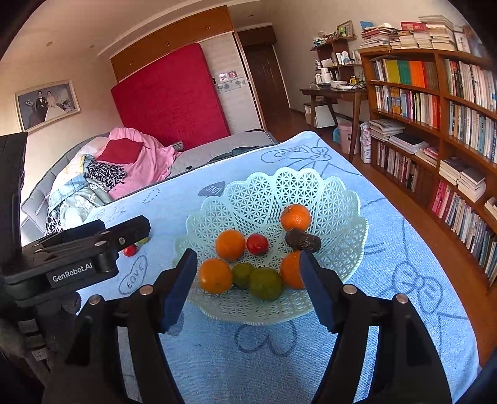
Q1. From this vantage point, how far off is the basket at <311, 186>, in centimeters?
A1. roughly 24.6 cm

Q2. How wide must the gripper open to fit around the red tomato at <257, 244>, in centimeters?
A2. roughly 2.8 cm

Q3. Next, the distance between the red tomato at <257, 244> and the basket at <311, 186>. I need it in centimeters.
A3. roughly 10.5 cm

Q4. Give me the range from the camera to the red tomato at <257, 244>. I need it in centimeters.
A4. roughly 22.1 cm

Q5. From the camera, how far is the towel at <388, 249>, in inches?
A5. roughly 6.9 in

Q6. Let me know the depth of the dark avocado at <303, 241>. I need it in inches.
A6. roughly 7.3 in

